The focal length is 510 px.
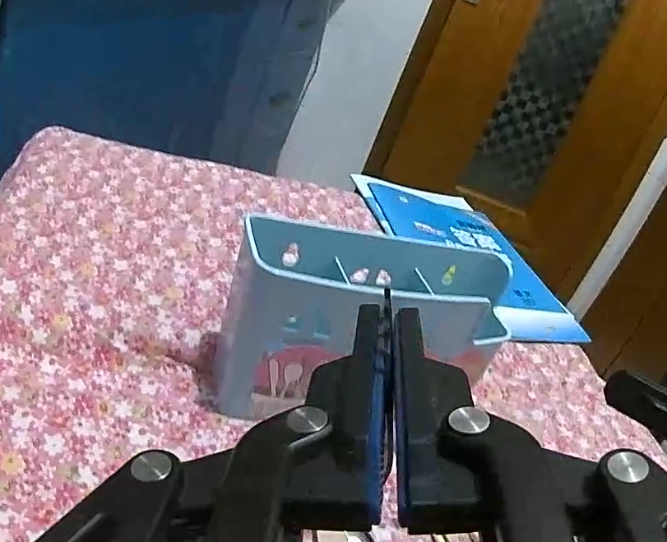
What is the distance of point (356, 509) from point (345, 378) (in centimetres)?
3.1

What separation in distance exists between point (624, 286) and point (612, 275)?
0.268 feet

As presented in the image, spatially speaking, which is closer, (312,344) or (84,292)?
(312,344)

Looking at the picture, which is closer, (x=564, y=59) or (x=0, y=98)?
(x=0, y=98)

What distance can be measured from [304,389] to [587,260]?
1580 mm

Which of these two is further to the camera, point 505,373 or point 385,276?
point 505,373

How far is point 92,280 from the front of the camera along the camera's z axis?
34.5 centimetres

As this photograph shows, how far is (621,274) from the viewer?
1429mm

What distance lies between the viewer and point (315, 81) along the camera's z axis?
160.1 cm

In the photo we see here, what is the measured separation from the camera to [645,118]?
1323 millimetres

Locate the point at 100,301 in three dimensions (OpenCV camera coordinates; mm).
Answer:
(-165, 26, 332)

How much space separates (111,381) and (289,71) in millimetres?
1260

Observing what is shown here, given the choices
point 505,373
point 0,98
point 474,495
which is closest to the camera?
point 474,495

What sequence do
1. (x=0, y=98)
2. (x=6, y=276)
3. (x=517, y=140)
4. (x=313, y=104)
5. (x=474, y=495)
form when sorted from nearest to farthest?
(x=474, y=495) < (x=6, y=276) < (x=0, y=98) < (x=517, y=140) < (x=313, y=104)

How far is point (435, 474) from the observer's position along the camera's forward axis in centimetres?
7.3

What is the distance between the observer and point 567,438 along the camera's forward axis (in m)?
0.371

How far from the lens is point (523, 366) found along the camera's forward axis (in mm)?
451

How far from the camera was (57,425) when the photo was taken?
0.813 ft

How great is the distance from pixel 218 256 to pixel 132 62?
472 millimetres

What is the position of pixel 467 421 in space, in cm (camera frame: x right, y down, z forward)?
(2.1, 2.5, 7.8)

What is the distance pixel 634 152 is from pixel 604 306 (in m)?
0.513

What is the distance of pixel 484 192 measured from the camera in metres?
1.565

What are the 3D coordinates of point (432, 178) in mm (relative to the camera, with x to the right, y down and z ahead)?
(309, -288, 1552)
